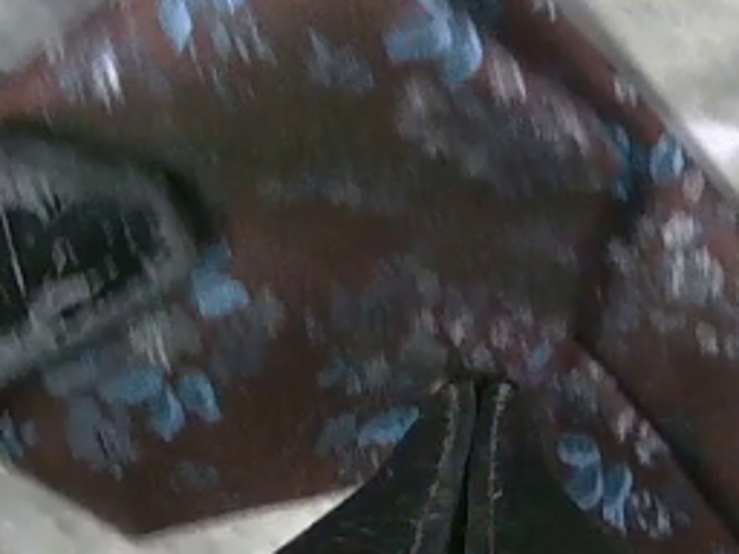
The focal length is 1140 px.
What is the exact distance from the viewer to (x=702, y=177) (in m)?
0.14

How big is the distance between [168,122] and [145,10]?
0.01 meters

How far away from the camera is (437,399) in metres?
0.14

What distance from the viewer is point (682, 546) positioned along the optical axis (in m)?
0.14

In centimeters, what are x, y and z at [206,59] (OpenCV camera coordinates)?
(-1.5, -2.1, 11.2)

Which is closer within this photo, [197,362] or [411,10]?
[411,10]

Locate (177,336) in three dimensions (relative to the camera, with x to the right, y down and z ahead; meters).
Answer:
(-0.021, 0.007, 0.133)

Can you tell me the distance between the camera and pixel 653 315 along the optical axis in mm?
140

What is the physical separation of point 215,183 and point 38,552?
0.384 feet

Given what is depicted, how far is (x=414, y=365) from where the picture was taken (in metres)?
0.14

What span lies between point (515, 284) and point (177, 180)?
0.04 metres

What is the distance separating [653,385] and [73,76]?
78 millimetres

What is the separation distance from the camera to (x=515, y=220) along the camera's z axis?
131 millimetres

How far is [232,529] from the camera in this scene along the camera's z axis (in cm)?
19.3

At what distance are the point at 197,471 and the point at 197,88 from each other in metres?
0.05

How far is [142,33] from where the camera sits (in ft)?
0.37

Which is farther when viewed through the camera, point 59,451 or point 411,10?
point 59,451

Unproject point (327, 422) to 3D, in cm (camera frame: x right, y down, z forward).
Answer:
(-0.5, 1.8, 14.4)

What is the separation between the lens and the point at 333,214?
12.6cm

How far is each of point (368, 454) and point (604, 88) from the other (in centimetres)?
5.5
